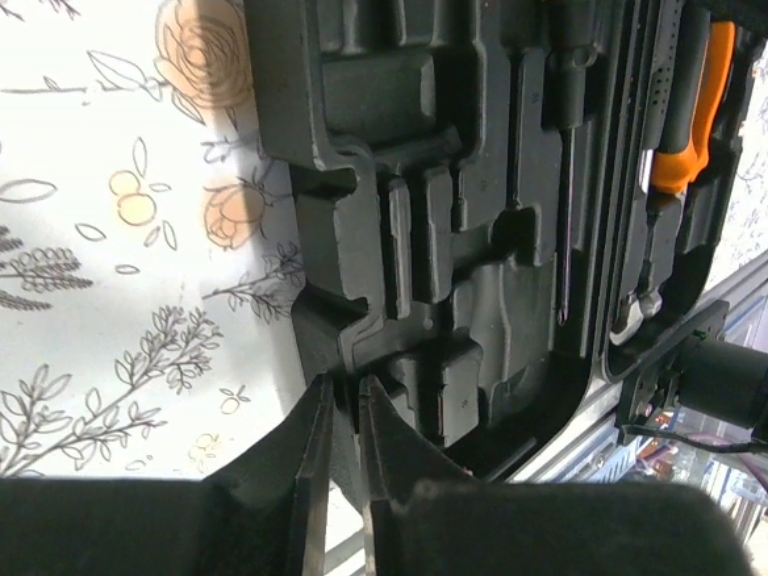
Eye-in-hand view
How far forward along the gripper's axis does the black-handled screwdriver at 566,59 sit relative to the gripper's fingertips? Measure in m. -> Approximately 0.094 m.
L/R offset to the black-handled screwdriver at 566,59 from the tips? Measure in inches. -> Estimate: 2.9 in to the right.
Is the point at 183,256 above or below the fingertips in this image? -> In the image, the point at 183,256 is above the fingertips.
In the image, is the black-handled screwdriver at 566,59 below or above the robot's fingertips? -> The black-handled screwdriver at 566,59 appears above the robot's fingertips in the image.
